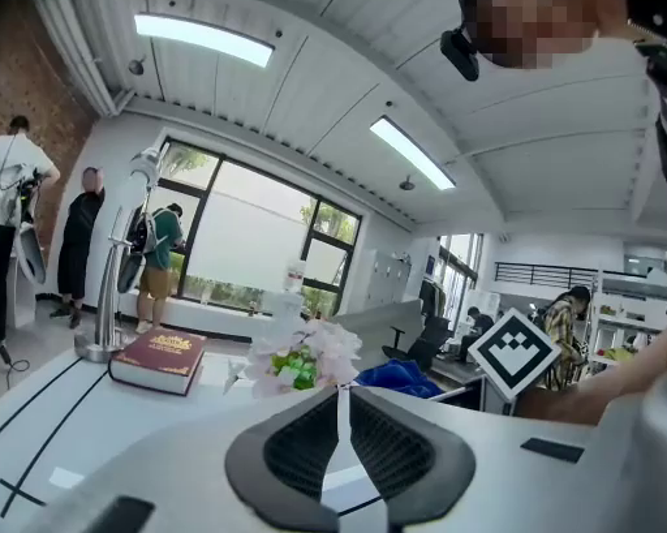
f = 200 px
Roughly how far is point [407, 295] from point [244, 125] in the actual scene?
approx. 4.12 metres
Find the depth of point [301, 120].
approx. 2.14 metres
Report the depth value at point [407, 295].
approx. 3.97 metres
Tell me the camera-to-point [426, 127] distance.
approx. 1.73 metres
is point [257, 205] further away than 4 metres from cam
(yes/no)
no
